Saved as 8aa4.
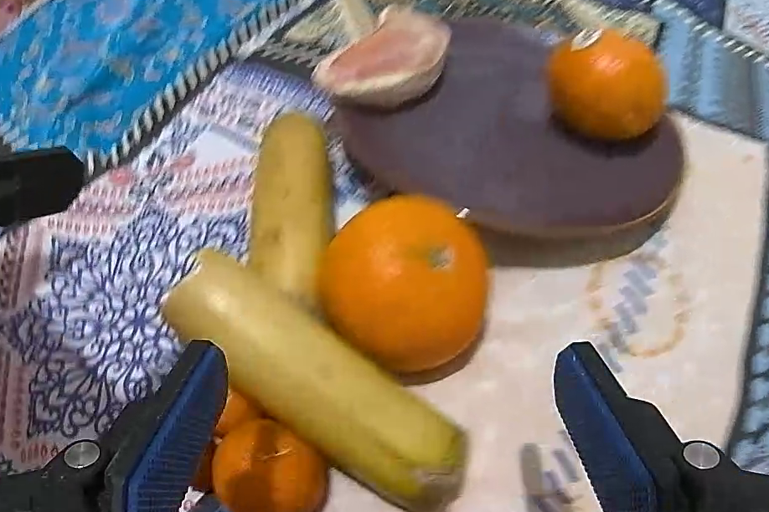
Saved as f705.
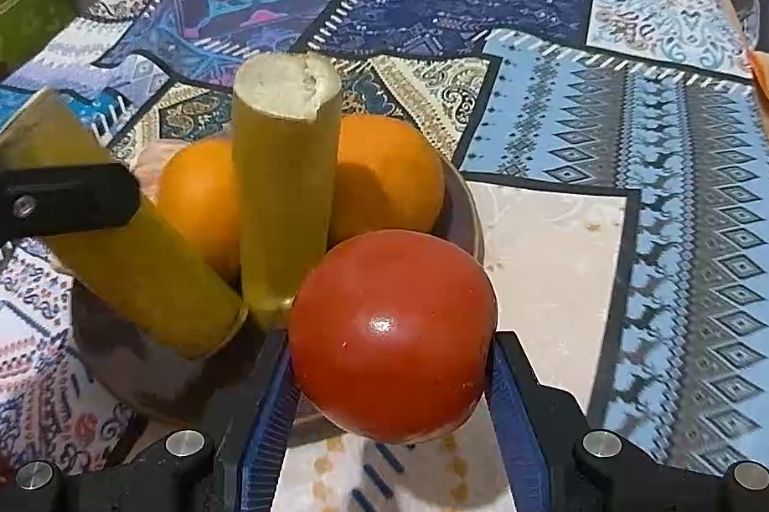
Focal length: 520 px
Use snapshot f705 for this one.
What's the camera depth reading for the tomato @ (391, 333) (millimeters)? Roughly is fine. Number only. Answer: 100
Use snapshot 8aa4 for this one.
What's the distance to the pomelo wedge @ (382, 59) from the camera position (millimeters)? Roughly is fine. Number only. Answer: 262
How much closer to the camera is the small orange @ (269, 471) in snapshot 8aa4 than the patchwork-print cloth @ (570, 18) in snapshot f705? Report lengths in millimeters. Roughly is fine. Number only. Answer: 198
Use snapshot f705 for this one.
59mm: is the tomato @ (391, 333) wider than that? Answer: No.
